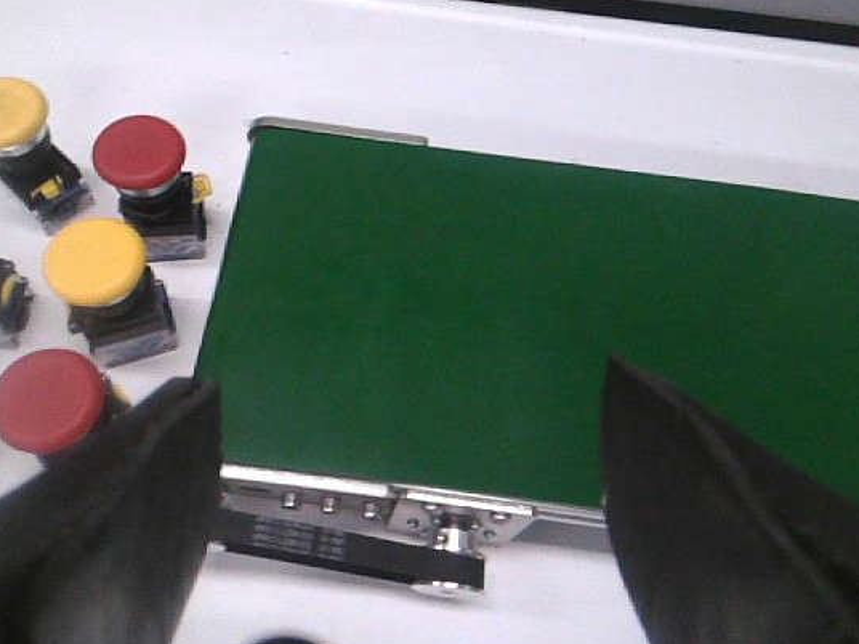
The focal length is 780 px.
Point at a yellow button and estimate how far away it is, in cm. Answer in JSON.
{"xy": [95, 258], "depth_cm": 30.3}
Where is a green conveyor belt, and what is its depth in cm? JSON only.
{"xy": [423, 306], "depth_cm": 31.1}
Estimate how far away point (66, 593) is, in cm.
7.1
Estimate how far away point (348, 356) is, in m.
0.298
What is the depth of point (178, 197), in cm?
35.5
